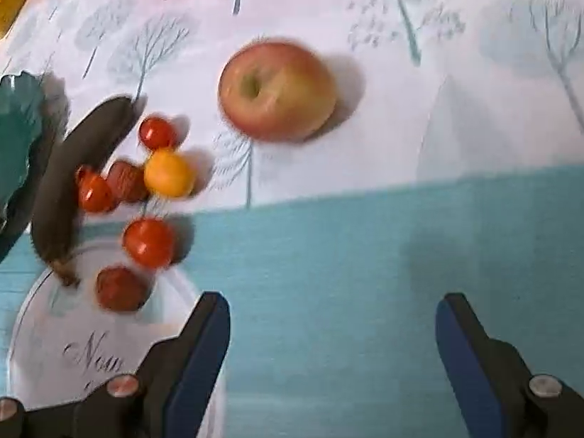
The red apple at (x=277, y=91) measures 6.9 centimetres across.
